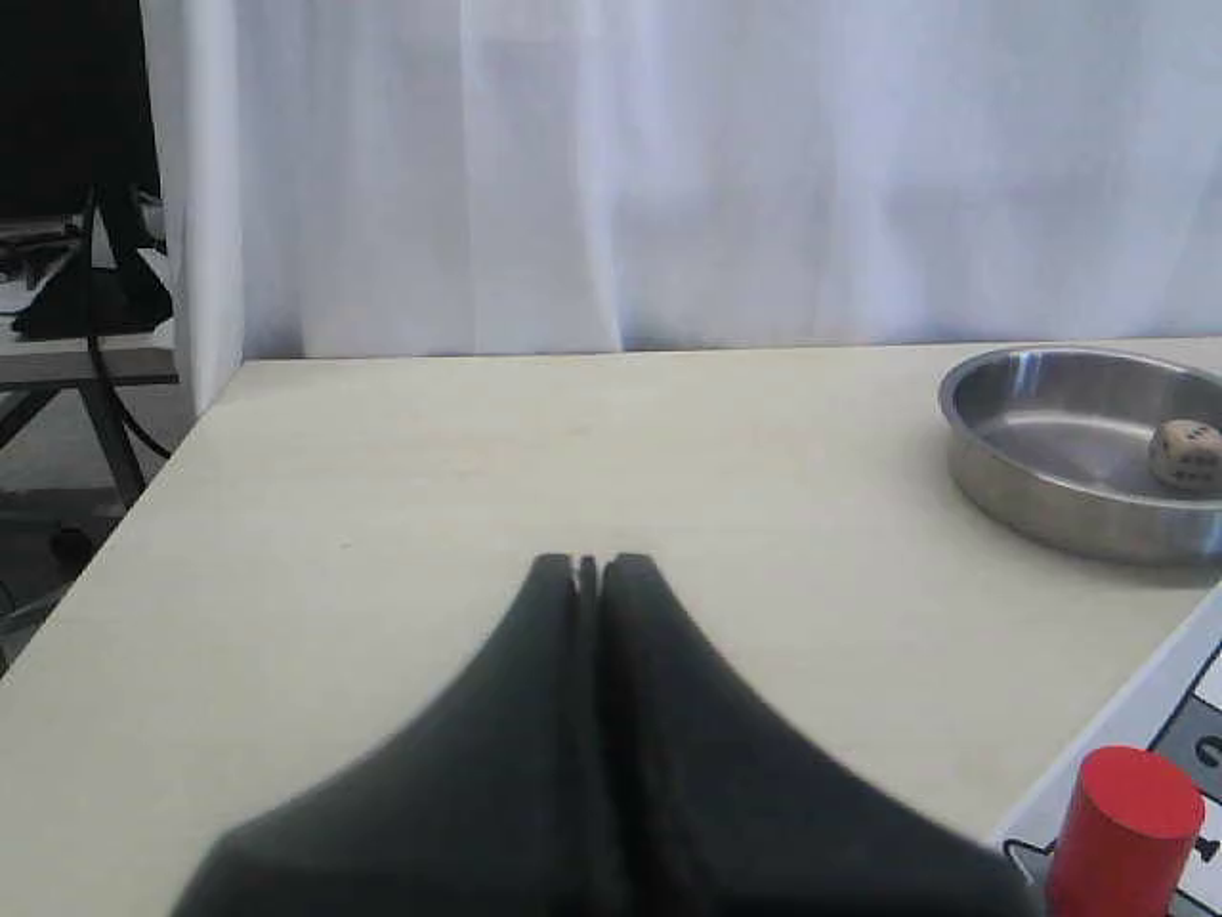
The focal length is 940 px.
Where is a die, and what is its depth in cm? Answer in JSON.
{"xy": [1186, 447], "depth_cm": 50.8}
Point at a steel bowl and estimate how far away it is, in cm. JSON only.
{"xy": [1054, 425], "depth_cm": 57.9}
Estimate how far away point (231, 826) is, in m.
0.338
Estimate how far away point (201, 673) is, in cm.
40.8
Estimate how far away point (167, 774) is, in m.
0.359
